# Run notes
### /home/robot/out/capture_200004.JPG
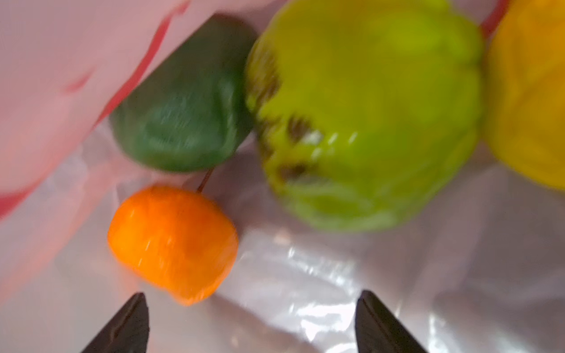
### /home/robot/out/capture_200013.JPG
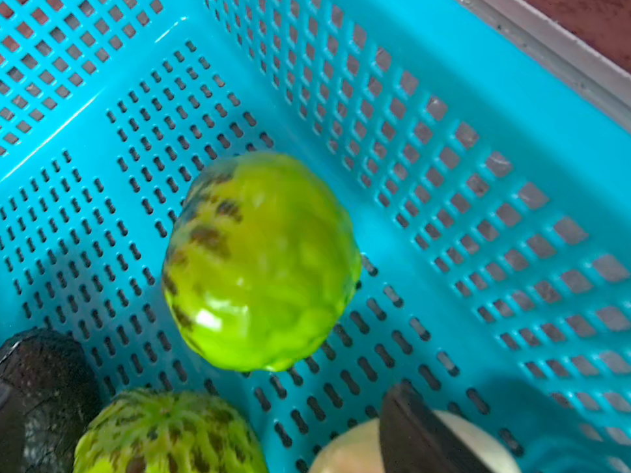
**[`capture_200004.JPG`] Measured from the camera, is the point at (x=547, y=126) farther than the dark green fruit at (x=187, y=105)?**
no

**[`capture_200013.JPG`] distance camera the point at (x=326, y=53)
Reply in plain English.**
Looks like 163 millimeters.

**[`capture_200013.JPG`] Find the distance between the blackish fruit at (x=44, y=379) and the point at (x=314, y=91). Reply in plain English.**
That's roughly 161 millimeters.

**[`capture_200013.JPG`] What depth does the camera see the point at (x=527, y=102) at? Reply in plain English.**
Maybe 115 millimeters.

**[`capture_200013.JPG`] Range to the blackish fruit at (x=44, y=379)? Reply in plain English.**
Somewhere near 171 millimeters.

